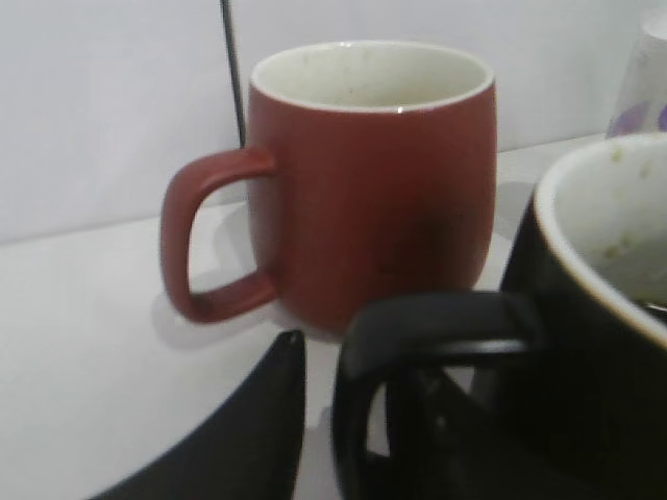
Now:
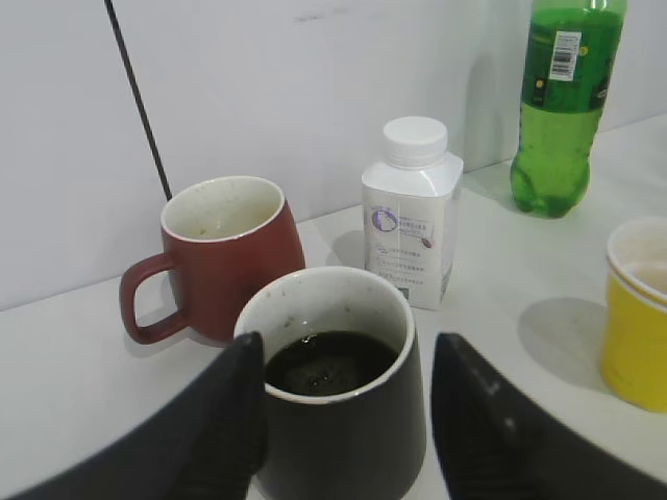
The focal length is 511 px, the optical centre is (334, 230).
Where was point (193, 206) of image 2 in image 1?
[293, 87]
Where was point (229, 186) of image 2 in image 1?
[355, 62]
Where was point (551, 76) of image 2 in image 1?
out of view
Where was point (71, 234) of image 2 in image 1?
[73, 137]
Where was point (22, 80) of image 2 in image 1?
out of view
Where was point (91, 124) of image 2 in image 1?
out of view
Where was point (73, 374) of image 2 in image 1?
[56, 373]
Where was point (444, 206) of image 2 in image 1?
out of view
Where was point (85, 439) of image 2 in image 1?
out of view
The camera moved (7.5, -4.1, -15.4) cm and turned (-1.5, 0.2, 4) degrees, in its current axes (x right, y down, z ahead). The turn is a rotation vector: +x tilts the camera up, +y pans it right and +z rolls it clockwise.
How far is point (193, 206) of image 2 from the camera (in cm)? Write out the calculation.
Match in image 1: (293, 87)
Lens distortion: small
With the camera's turn undone = (293, 87) rotated by (1.5, -0.2, -4) degrees = (280, 76)
Parallax in y = 76 - 206 = -130 px
Pixels from centre = 76 - 230 = -154 px
Depth = (focal length × move down - pixels from centre × move ahead) / parallax = (511 × (-4.1) - (-154) × (-15.4)) / (-130) = (-2095.1 - 2371.6) / (-130) = -4466.7 / (-130) = 34.4 cm
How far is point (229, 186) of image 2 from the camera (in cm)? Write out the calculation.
Match in image 1: (355, 62)
Lens distortion: small
With the camera's turn undone = (355, 62) rotated by (1.5, -0.2, -4) degrees = (341, 46)
Parallax in y = 46 - 186 = -140 px
Pixels from centre = 46 - 230 = -184 px
Depth = (focal length × move down - pixels from centre × move ahead) / parallax = (511 × (-4.1) - (-184) × (-15.4)) / (-140) = (-2095.1 - 2833.6) / (-140) = -4928.7 / (-140) = 35.2 cm
